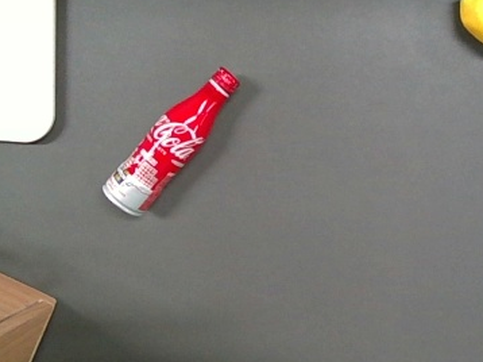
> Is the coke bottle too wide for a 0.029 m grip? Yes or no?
yes
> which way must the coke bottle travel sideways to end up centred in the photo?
right
